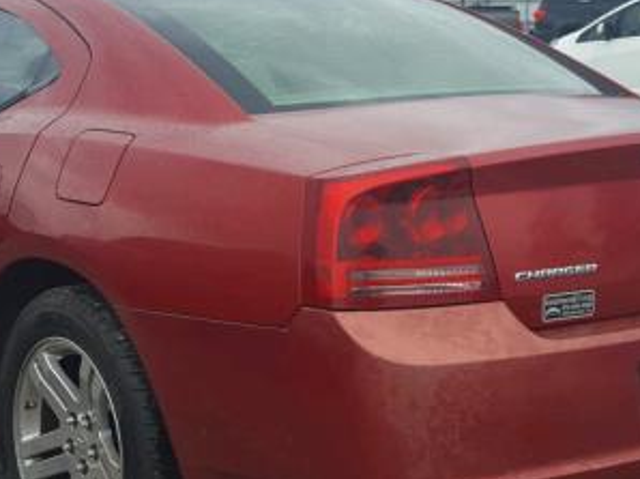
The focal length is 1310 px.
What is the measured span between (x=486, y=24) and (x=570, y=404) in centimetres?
183

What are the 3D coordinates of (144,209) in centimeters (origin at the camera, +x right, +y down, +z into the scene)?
(-37, -6, 275)

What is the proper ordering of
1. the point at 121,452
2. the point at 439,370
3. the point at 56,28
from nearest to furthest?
the point at 439,370 < the point at 121,452 < the point at 56,28

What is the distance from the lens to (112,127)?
2.97 metres

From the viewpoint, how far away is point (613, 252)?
101 inches

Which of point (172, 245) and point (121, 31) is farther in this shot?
point (121, 31)

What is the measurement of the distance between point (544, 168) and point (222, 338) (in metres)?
0.70

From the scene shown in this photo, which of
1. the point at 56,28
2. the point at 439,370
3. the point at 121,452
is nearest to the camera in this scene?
the point at 439,370

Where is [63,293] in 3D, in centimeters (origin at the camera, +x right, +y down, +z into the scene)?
(-58, 12, 297)

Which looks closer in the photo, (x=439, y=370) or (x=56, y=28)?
(x=439, y=370)

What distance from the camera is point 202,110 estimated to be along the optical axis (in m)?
2.86

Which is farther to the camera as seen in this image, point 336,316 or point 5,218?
point 5,218

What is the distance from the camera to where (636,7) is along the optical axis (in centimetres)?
1315

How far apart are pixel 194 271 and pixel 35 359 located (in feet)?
2.20

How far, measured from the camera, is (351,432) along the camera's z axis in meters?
2.40

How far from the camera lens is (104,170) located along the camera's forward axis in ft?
9.48

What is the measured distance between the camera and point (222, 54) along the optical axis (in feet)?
10.1

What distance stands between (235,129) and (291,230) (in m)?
0.38

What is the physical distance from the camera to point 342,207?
2.43 meters

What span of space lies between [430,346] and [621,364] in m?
0.41

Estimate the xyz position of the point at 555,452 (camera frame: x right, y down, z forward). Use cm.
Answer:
(44, 40, 247)

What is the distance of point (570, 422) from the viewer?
8.13 feet

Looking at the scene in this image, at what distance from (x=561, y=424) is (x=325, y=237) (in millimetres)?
565
